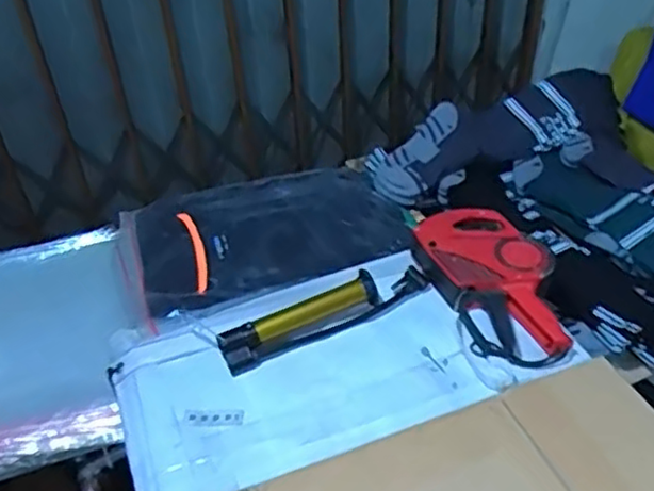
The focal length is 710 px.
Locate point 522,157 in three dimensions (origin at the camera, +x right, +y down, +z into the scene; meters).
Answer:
(0.313, -0.141, 1.145)

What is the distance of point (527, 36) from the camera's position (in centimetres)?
208.6

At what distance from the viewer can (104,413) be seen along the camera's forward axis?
827mm

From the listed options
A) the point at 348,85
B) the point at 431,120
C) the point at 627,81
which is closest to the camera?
the point at 431,120

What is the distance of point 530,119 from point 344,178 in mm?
320

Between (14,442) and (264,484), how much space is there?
0.316 meters

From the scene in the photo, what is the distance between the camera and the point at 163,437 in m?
0.703

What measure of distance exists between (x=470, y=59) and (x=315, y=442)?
1691mm

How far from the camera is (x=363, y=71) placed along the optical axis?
6.742ft

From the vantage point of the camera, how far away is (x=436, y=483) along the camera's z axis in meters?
0.640

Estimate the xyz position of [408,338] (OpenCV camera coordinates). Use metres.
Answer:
(0.091, 0.103, 0.795)

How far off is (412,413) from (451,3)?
5.243 ft

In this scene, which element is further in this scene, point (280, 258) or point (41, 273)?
point (41, 273)

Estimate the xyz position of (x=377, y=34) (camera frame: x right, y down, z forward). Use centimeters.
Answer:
(14.2, -59.2, 201.1)

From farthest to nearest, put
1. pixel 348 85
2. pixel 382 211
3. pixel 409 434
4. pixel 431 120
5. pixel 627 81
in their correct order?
1. pixel 348 85
2. pixel 627 81
3. pixel 431 120
4. pixel 382 211
5. pixel 409 434

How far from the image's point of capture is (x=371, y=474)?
657mm

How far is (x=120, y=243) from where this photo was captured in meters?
1.084

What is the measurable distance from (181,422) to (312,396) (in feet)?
0.441

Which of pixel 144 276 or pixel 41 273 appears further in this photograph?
pixel 41 273

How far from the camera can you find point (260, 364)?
2.531 ft

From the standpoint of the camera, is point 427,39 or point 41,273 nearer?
point 41,273

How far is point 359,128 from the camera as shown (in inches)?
85.05

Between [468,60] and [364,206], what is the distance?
128.2 cm
